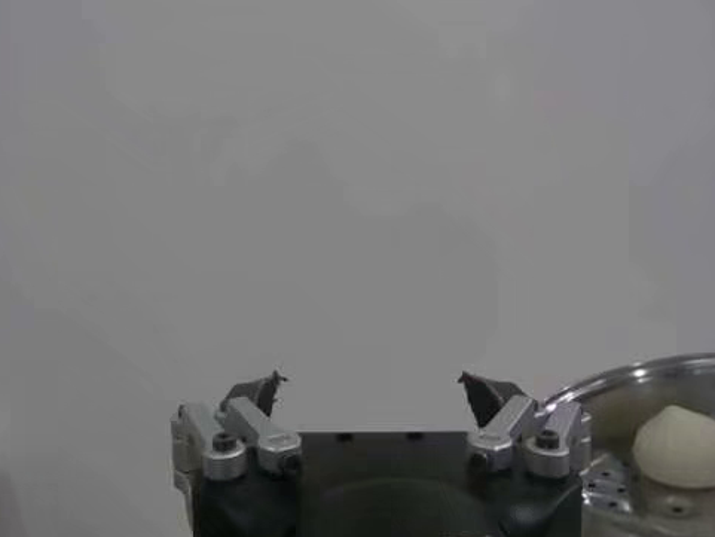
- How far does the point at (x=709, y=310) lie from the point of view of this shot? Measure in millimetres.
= 658
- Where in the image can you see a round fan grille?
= No round fan grille in this image
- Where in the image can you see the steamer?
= (x=700, y=375)
